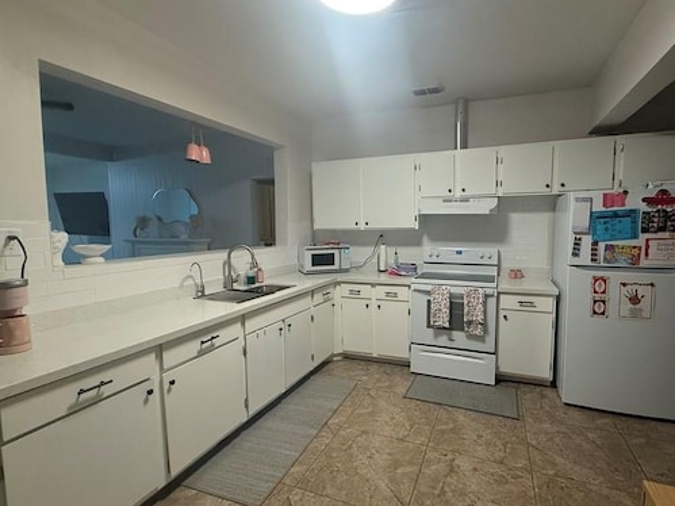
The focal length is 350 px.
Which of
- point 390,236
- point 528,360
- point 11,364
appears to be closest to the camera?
point 11,364

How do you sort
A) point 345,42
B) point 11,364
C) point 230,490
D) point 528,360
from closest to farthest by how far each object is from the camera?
point 11,364 < point 230,490 < point 345,42 < point 528,360

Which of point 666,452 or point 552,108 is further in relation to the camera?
point 552,108

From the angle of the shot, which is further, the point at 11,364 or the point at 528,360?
the point at 528,360

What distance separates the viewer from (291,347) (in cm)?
287

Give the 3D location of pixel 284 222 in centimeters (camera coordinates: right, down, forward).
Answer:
(-54, -33, 383)

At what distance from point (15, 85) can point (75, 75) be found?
306 mm

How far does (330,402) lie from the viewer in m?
2.78

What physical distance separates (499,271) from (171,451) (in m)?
3.04

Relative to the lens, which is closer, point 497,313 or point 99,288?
point 99,288

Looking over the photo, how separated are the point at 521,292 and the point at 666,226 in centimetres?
106

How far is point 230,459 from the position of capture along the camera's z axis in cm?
218

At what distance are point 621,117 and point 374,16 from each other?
2.11 meters

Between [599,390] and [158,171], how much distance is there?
21.2 ft

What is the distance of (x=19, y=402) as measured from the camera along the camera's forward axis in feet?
4.31

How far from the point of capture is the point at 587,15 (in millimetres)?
1945

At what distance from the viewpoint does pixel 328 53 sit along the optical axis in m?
2.52

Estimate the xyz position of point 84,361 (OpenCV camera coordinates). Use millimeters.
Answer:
(-978, 426, 1462)

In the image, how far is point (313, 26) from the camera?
2.18 meters

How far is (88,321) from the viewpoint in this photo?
2.05m

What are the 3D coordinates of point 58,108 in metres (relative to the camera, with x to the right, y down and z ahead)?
(-2.86, -1.50, 3.92)

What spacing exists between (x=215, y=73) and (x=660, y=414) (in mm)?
4118

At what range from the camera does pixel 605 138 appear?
2.62 m
